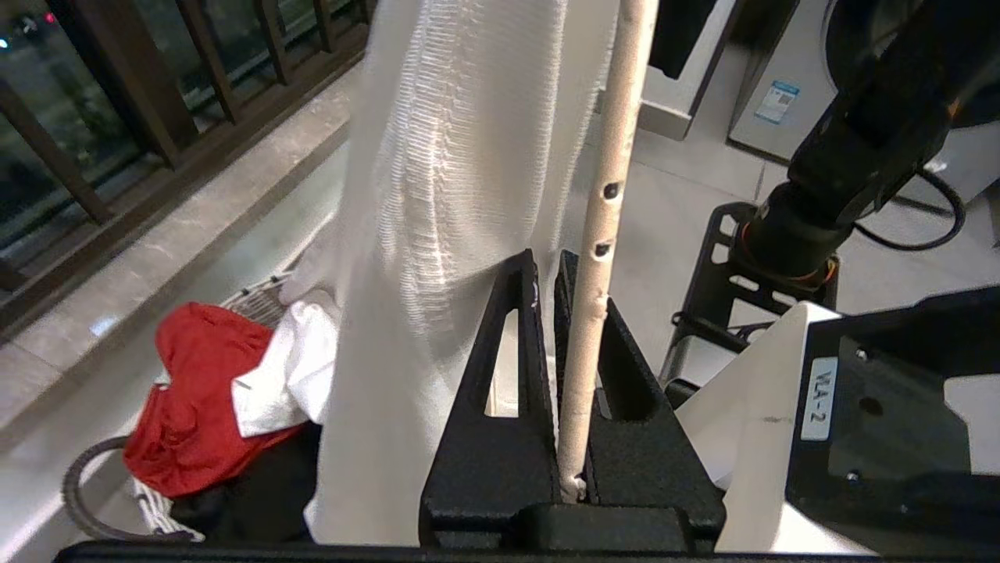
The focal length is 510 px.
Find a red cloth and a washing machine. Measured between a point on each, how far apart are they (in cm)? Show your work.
Red cloth: pixel (189, 452), depth ≈ 54.1 cm
Washing machine: pixel (838, 32), depth ≈ 116.2 cm
Difference across the image ≈ 135.9 cm
Depth difference = 116.2 - 54.1 = 62.1 cm
Total distance = √(difference across the image² + depth difference²) = √(135.9² + 62.1²) = 149.4 cm
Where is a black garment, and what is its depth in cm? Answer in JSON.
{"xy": [244, 511], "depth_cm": 52.7}
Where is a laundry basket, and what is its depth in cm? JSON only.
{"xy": [255, 302], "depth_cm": 67.6}
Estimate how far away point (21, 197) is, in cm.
67.6
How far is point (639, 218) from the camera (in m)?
1.319
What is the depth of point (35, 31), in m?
0.617
